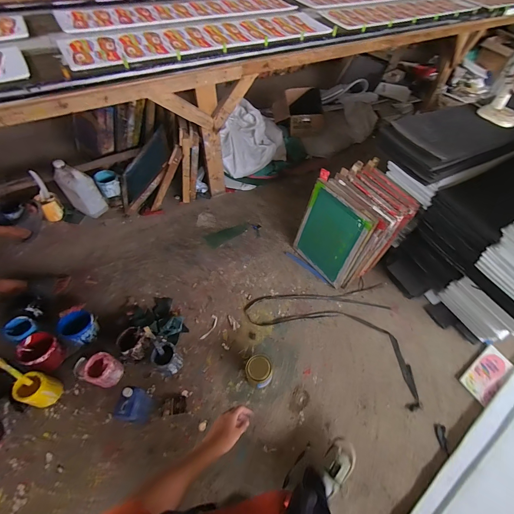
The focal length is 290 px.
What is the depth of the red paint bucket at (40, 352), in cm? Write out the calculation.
Opposite edges: (14, 352), (65, 352)
Actual size ~ 20.4 cm
Apparent size = 65 - 14 = 51 px
Depth = focal length * actual size / apparent size = 290 * 20.4 / 51 = 116.0 cm
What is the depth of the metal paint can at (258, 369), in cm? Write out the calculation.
Opposite edges: (258, 354), (258, 388)
Actual size ~ 14.3 cm
Apparent size = 388 - 354 = 34 px
Depth = focal length * actual size / apparent size = 290 * 14.3 / 34 = 122.0 cm
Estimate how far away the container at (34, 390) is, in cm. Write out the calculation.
Opposite edges: (11, 390), (64, 390)
Actual size ~ 20.0 cm
Apparent size = 64 - 11 = 53 px
Depth = focal length * actual size / apparent size = 290 * 20.0 / 53 = 109.4 cm
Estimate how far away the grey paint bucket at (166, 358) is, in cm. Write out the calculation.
Opposite edges: (165, 340), (165, 376)
Actual size ~ 14.7 cm
Apparent size = 376 - 340 = 36 px
Depth = focal length * actual size / apparent size = 290 * 14.7 / 36 = 118.4 cm
